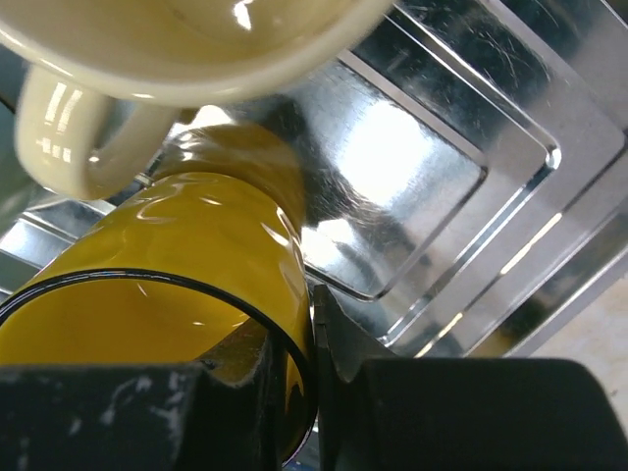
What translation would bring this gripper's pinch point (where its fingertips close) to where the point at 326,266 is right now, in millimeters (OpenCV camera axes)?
(10, -7, 37)

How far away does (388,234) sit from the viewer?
0.180m

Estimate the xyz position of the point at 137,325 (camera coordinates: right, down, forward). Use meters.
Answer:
(-0.069, 0.034, 0.150)

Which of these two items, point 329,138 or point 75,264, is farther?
point 329,138

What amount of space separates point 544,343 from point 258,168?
18.3 centimetres

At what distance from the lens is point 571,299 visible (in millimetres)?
199

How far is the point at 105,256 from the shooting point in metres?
0.093

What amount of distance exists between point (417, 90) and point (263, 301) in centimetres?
10.6

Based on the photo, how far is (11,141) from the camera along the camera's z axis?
0.138 metres

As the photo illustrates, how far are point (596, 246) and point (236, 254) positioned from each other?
17.8 centimetres

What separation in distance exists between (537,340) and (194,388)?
0.227 meters

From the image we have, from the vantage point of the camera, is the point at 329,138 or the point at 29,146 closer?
the point at 29,146

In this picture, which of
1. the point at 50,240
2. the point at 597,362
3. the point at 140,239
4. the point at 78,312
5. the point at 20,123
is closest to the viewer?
the point at 20,123

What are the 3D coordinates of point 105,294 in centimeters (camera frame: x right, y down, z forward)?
(-7.6, 2.0, 13.9)

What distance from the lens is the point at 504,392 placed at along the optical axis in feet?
0.108

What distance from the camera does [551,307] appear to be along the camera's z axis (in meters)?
0.201

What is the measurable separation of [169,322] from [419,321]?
12.4 centimetres

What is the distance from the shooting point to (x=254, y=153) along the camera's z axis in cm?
16.0

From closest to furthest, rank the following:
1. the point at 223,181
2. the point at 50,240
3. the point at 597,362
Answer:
the point at 223,181, the point at 50,240, the point at 597,362

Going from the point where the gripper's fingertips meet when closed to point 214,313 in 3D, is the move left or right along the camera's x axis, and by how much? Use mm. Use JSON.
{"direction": "left", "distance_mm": 39}

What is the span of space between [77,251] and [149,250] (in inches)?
0.83

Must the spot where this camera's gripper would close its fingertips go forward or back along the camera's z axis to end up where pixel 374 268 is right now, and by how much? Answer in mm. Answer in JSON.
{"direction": "forward", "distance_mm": 39}

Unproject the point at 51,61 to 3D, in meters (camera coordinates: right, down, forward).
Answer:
(-0.038, -0.026, 0.055)

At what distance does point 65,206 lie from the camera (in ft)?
0.542

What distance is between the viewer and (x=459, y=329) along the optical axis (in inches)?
8.11

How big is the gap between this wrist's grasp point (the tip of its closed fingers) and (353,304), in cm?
5.5
